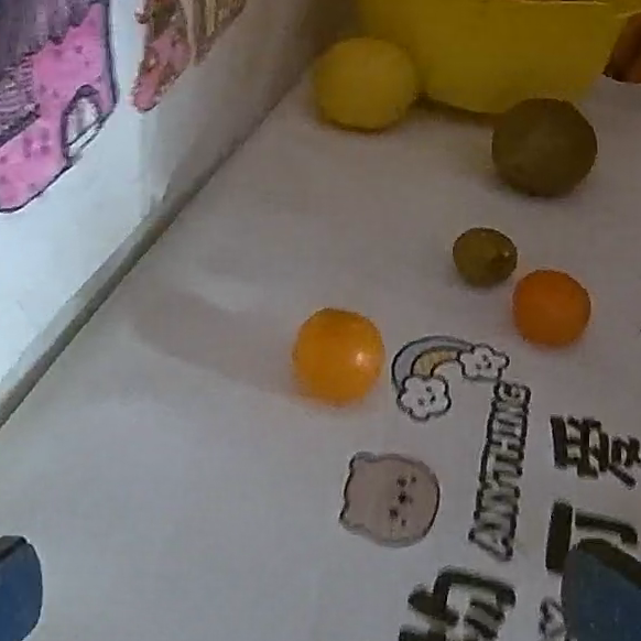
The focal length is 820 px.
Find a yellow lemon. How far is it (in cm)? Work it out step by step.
Pixel: (364, 83)
Edge pixels: (313, 84), (419, 84)
Size in the image = 419 − 313 = 106 px
True size ≈ 6.3 cm
Distance = focal length × true size / size in the image = 820 × 6.3 / 106 = 48.7 cm
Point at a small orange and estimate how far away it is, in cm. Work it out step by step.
Pixel: (339, 356)
Edge pixels: (323, 400), (352, 312)
Size in the image = √((352 − 323)² + (400 − 312)²) = 93 px
True size ≈ 3.3 cm
Distance = focal length × true size / size in the image = 820 × 3.3 / 93 = 29.1 cm
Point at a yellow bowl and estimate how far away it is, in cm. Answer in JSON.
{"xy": [487, 53], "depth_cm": 45.1}
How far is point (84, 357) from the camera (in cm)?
30.2
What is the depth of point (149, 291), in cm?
33.7
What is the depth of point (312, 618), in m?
0.23
